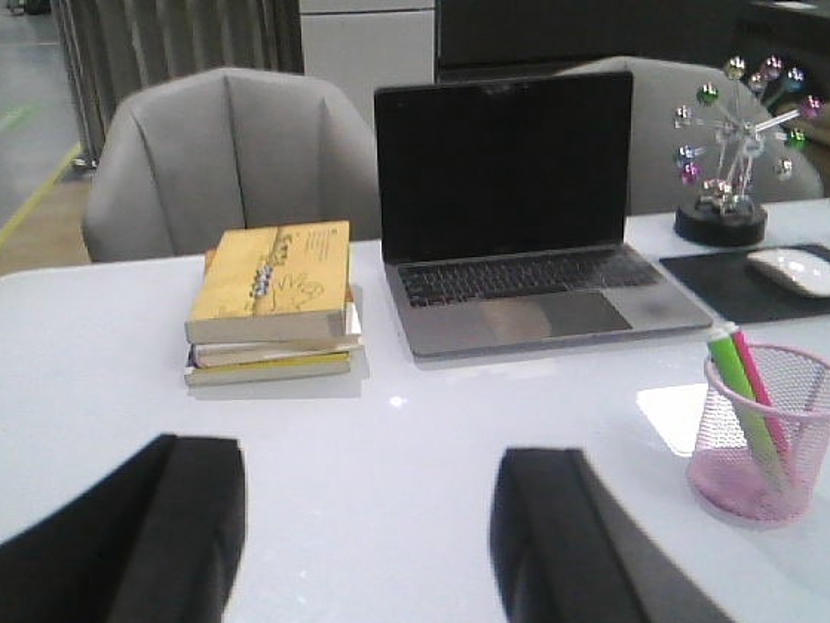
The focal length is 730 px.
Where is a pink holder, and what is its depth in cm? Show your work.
Pixel: (757, 452)
Opposite edges: (755, 520), (783, 346)
Size in pixels = sqrt((783 - 755)^2 + (520 - 346)^2) = 176 px
Actual size: about 12.2 cm
Depth = focal length * actual size / size in pixels = 730 * 12.2 / 176 = 50.6 cm
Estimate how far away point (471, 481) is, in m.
0.552
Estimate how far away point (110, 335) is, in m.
0.768
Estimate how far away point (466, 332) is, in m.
0.727
